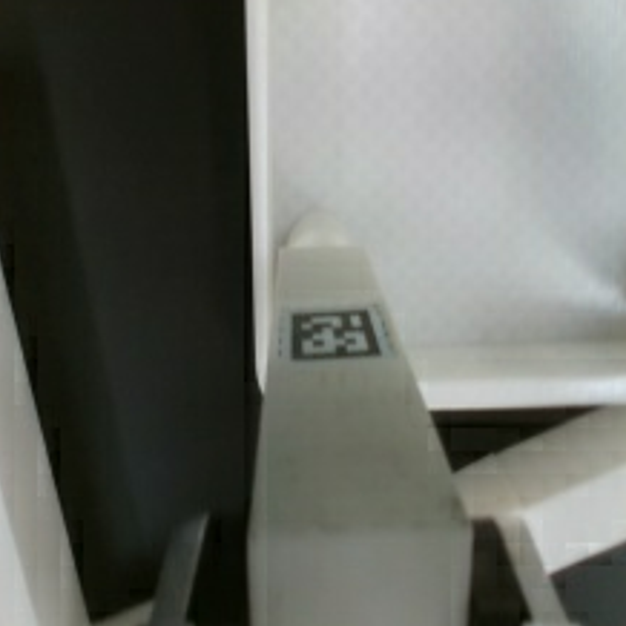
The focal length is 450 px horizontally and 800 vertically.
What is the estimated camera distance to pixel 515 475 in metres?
0.204

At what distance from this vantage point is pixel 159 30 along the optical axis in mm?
186

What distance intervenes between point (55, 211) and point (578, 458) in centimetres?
23.4

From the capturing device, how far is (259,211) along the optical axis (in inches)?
7.24

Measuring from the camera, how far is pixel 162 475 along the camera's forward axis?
0.711 ft

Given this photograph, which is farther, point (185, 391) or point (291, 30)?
point (185, 391)

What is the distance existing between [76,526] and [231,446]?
78 mm

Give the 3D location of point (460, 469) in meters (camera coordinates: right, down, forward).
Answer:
(0.071, 0.042, 0.217)

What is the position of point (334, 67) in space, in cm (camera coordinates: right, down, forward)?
(0.9, -5.8, 18.9)

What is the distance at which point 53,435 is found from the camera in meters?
0.212

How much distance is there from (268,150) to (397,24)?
0.061 metres

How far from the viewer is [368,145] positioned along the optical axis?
193 mm

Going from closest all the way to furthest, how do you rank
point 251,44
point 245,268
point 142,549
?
point 251,44, point 245,268, point 142,549

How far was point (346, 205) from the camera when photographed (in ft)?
0.647

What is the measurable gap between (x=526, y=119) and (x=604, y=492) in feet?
0.307

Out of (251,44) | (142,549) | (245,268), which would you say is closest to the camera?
(251,44)

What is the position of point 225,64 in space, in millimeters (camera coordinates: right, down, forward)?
(-36, -58, 188)

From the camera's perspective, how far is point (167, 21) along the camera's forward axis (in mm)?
185

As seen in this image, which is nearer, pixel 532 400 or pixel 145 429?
pixel 532 400

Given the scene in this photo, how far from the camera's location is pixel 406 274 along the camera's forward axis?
20.1 centimetres

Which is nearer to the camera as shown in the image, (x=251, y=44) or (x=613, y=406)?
(x=251, y=44)

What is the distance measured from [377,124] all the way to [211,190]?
0.240 feet

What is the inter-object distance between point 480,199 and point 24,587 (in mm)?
214
